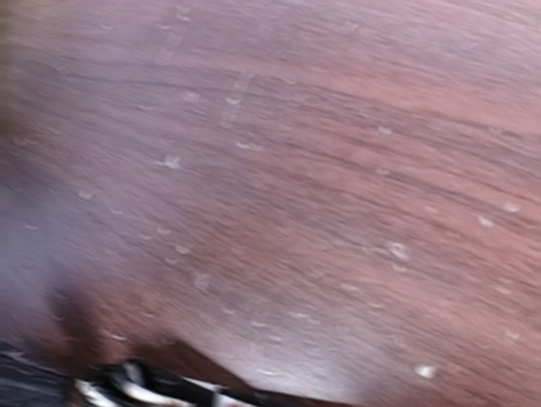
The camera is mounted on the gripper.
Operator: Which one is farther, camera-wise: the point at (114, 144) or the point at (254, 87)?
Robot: point at (114, 144)
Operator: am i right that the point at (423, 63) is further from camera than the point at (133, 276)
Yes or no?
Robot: No.
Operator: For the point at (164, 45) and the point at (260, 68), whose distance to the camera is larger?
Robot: point at (164, 45)
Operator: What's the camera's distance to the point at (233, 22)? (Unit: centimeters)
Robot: 13.4
